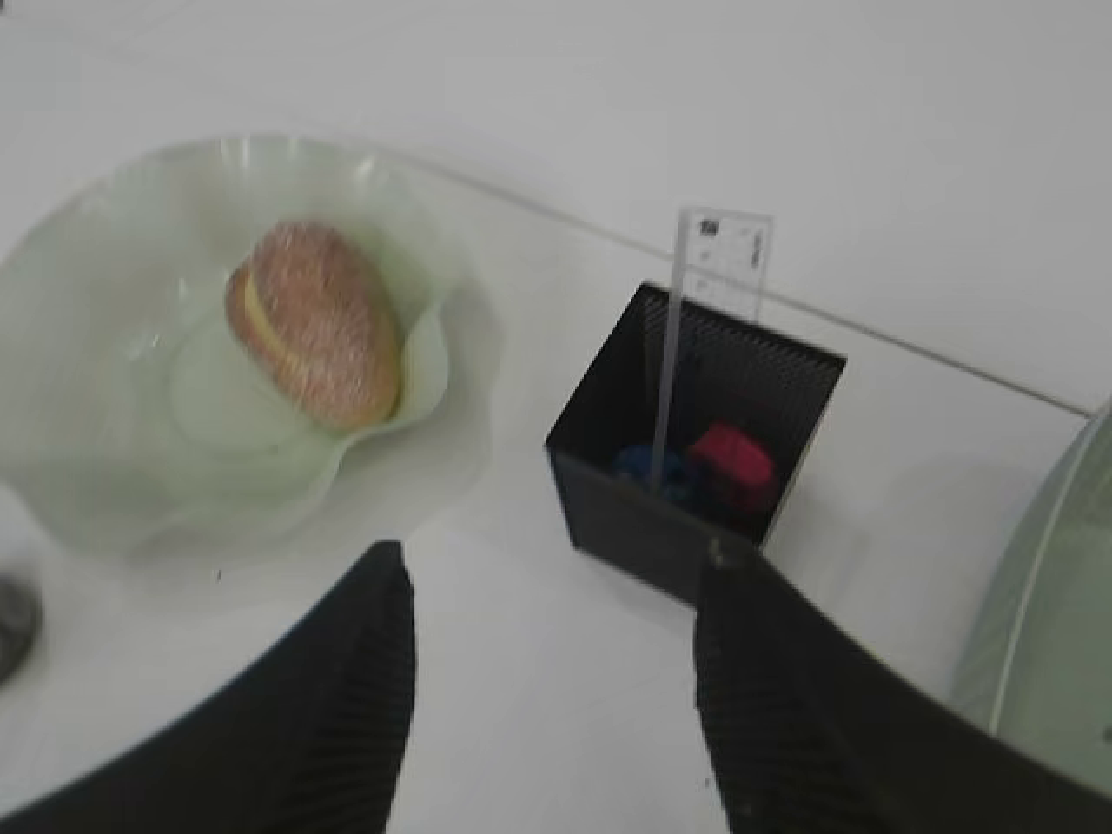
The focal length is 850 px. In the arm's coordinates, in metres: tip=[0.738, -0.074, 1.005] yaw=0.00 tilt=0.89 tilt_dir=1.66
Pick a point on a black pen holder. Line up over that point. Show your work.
Black pen holder: pixel (600, 471)
Where the gripper would land: (608, 717)
Gap right in the image ≈ 0.003 m
Gap up in the image ≈ 0.061 m
Image right, in the arm's axes = (cos(yaw), sin(yaw)) = (cos(0.00), sin(0.00)) = (1.000, 0.000)
Image up, in the arm's axes = (-sin(yaw), cos(yaw)) = (0.000, 1.000)
Move = gap right * image right + gap up * image up = 0.003 * (1.000, 0.000) + 0.061 * (0.000, 1.000) = (0.003, 0.061) m
Target = tip + move = (0.738, -0.074) + (0.003, 0.061) = (0.741, -0.013) m
Distance to move = sqrt(0.003^2 + 0.061^2) = 0.061 m
Lined up already (within 0.02 m)? 0.061 >= 0.02, so no
